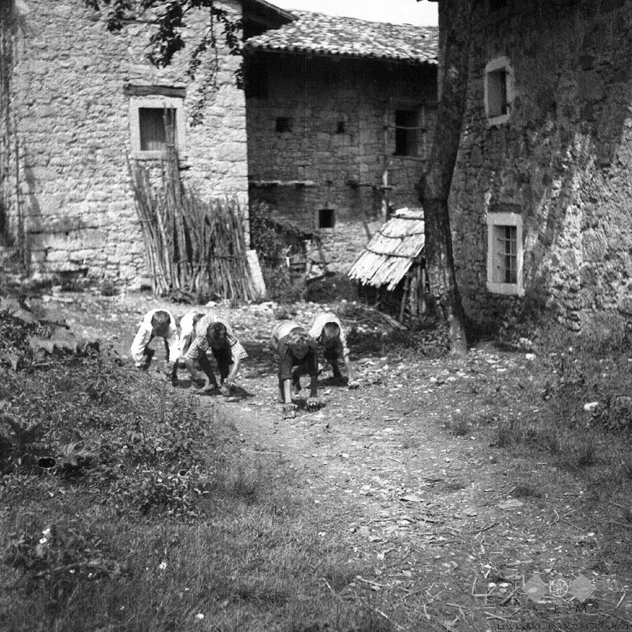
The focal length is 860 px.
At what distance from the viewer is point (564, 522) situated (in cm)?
611

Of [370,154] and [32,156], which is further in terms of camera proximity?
[370,154]

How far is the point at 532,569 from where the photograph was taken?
5.49 m

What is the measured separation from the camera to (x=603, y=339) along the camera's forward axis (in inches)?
412

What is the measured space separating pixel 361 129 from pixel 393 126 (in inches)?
31.9

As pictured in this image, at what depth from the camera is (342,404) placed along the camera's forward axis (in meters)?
9.45

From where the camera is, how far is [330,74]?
768 inches

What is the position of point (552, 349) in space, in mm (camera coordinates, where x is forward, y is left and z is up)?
(10937, -3011, -429)

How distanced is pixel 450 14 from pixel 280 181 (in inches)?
337

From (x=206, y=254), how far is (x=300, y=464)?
10.2 meters

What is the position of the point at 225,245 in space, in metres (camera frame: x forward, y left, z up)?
(17.21, 1.81, 1.40)

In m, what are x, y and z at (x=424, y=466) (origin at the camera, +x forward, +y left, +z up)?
(7.36, -0.93, -1.29)

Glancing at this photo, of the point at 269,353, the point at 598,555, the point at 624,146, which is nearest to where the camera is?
the point at 598,555

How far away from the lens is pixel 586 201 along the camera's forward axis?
11056 mm

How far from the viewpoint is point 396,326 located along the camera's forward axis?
48.4ft

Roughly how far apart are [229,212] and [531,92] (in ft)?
23.7

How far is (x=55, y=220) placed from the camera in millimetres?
16220

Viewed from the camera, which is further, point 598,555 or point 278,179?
point 278,179

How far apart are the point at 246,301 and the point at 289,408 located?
8204 millimetres

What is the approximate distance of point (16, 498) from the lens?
531cm

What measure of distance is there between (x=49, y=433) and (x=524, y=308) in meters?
7.80

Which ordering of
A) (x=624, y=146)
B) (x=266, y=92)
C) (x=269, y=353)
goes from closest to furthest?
(x=624, y=146) < (x=269, y=353) < (x=266, y=92)

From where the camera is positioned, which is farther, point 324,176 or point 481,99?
point 324,176
